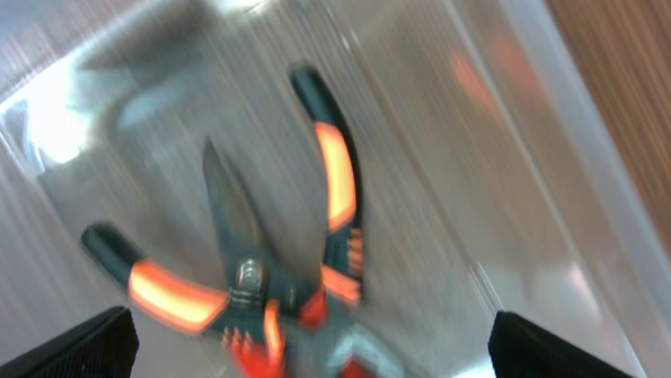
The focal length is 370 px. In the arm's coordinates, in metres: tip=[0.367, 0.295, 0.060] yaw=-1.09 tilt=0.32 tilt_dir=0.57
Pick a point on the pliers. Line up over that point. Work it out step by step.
Pliers: at (272, 301)
Where the gripper would land: (316, 266)
Offset right in the image ≈ -0.018 m
Offset up in the image ≈ -0.017 m
Image right, in the arm's axes = (cos(yaw), sin(yaw)) = (cos(-1.09), sin(-1.09)) = (0.462, -0.887)
Image up, in the arm's axes = (-sin(yaw), cos(yaw)) = (0.887, 0.462)
Move = offset right × image right + offset up × image up = -0.018 × (0.462, -0.887) + (-0.017) × (0.887, 0.462) = (-0.023, 0.008) m
New position = tip + move = (0.367, 0.295) + (-0.023, 0.008) = (0.344, 0.303) m
Length of the move = √((-0.023)² + 0.008²) = 0.024 m
Already lined up (within 0.02 m)? 0.024 ≥ 0.02, so no
